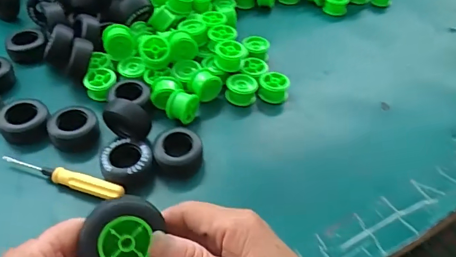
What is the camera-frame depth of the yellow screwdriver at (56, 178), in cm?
38.7
